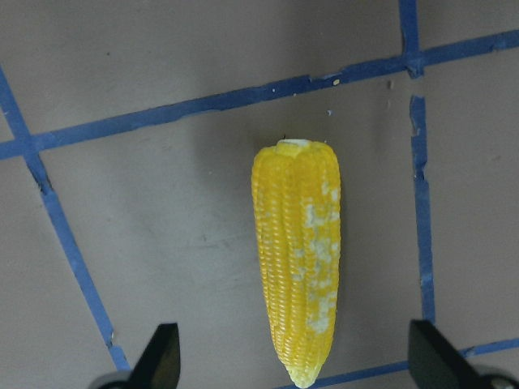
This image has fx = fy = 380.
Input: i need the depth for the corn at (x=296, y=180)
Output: Roughly 19.8 centimetres.
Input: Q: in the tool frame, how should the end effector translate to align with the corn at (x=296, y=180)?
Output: 0.5 centimetres to the right / 6.1 centimetres up.
